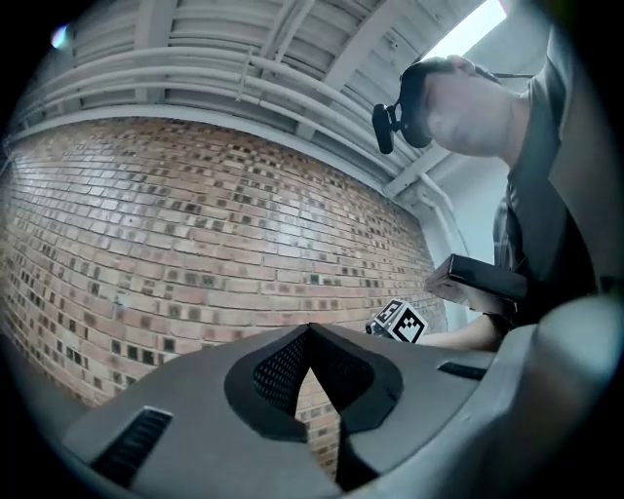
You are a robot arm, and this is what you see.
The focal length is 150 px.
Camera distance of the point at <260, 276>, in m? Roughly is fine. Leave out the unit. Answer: 0.58
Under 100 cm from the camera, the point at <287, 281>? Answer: Yes.
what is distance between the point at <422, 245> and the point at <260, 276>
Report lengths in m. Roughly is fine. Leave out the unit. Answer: 1.92
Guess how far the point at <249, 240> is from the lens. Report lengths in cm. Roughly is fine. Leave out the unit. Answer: 61
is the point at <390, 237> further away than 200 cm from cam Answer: No.
